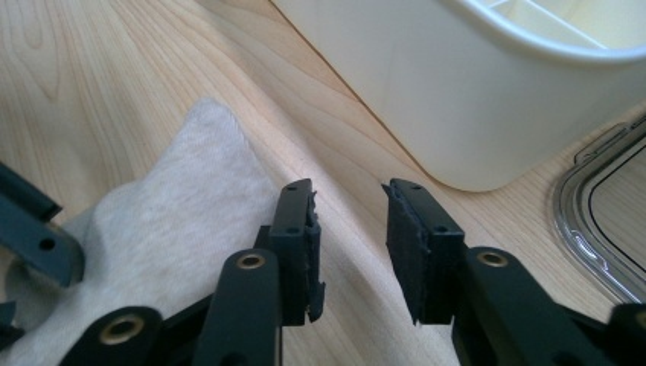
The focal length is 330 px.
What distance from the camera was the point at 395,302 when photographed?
121 millimetres

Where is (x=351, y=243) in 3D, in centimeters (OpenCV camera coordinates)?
(1.1, 2.4, 13.2)

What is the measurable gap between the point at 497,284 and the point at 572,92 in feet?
0.19

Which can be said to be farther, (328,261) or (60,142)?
(60,142)

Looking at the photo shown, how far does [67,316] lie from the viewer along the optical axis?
0.288 feet

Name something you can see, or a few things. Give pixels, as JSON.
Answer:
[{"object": "cloth", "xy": [166, 229]}]

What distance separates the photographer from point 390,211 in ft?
0.32

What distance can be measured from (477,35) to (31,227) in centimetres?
12.7

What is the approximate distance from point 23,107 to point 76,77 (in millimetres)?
29

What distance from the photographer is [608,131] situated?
16.0cm

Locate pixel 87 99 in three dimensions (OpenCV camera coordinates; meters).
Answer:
(-0.122, -0.043, 0.171)

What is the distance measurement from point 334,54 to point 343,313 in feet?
0.40

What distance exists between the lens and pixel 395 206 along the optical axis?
9.1 cm

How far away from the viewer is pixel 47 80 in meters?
0.18

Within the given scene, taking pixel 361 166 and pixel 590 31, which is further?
pixel 590 31

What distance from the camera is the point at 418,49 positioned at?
112 millimetres

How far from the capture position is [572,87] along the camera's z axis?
3.29 inches

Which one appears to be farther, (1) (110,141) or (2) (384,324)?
(1) (110,141)
